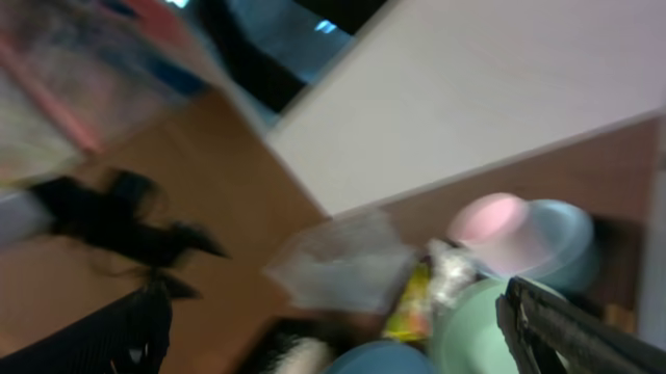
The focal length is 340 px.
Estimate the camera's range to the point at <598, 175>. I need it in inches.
In this image, the depth of the point at <598, 175> is roughly 17.4 inches.
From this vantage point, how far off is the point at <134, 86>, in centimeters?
In camera coordinates, the point at <134, 86> has a depth of 99.3 centimeters.
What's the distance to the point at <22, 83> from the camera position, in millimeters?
The point at <22, 83> is at a depth of 862 millimeters.
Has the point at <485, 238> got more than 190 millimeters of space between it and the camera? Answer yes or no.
Yes
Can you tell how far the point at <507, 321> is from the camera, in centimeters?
The range from the camera to the point at <507, 321> is 9.3 centimeters.
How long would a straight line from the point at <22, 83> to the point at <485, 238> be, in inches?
The estimated distance from the point at <485, 238> to the point at <22, 83> is 44.4 inches.
